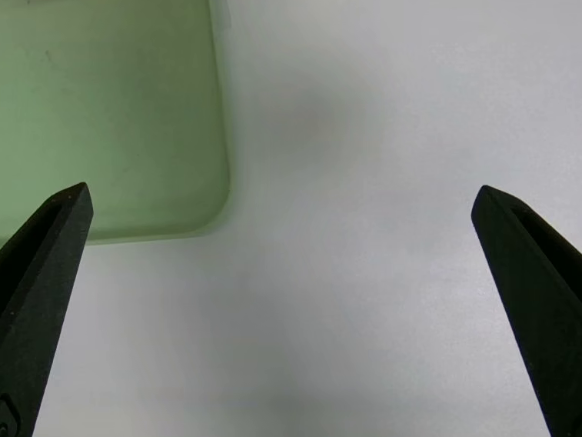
From the viewpoint of this photo, the spot at pixel (128, 388) is 31.6 centimetres away.
Relative to the camera, the spot at pixel (540, 145) sits at a depth of 26.0 centimetres.
Seen from the camera, the spot at pixel (285, 409) lies at a depth of 30.3 centimetres.
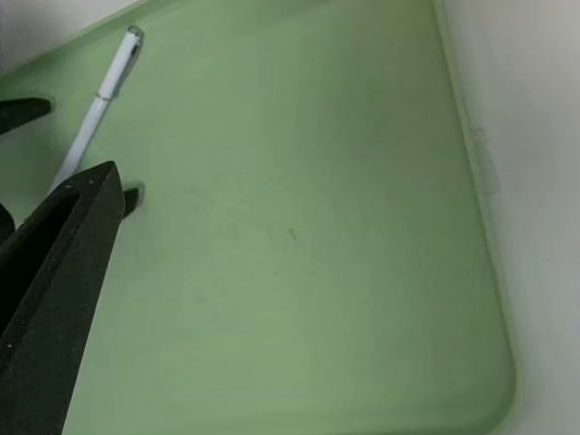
From the viewpoint of this photo, the spot at pixel (344, 343) is 36.3 centimetres away.
Relative to the camera, the spot at pixel (123, 123) sits at a depth of 44.3 centimetres.
Seen from the camera, the spot at pixel (320, 421) lies at a depth of 37.1 centimetres.
